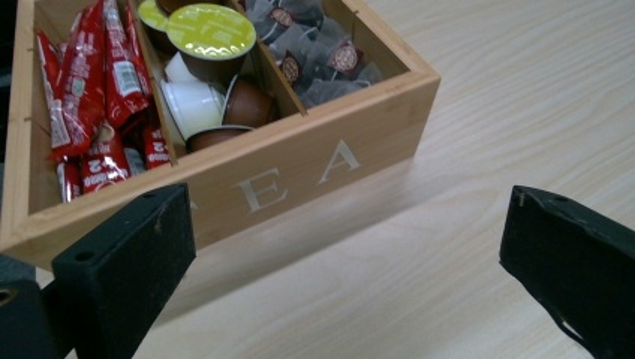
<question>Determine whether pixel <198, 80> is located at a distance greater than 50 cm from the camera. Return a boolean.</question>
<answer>False</answer>
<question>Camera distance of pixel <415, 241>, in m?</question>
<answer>0.209 m</answer>
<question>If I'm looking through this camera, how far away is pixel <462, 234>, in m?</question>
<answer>0.210 m</answer>
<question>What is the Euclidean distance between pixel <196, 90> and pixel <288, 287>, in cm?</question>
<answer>14.2 cm</answer>
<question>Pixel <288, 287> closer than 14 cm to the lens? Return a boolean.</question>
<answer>False</answer>
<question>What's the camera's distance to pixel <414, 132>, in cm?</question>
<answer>21.6 cm</answer>
